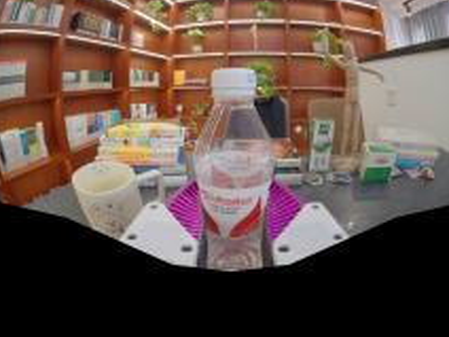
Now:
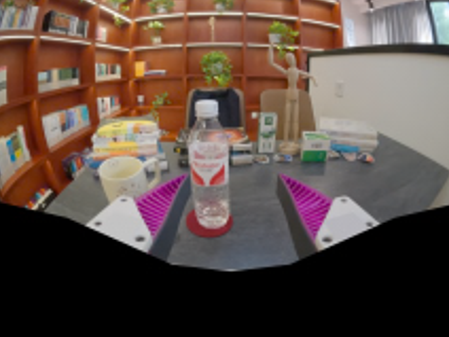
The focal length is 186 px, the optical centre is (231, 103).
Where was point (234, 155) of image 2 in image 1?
[278, 174]
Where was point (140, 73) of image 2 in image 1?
[180, 81]
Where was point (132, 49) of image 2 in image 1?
[171, 57]
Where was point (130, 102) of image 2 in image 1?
[168, 111]
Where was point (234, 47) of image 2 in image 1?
[277, 56]
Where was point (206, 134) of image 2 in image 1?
[230, 132]
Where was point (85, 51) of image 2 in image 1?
[119, 56]
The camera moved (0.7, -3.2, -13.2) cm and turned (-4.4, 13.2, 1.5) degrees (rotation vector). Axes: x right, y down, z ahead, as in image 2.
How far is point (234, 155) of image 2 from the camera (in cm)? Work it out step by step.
Same point in image 1: (278, 174)
Lens distortion: too large to triangulate
Depth ≈ 52.0 cm
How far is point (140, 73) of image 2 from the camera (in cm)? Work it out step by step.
Same point in image 1: (180, 81)
Lens distortion: too large to triangulate
Depth ≈ 230.9 cm
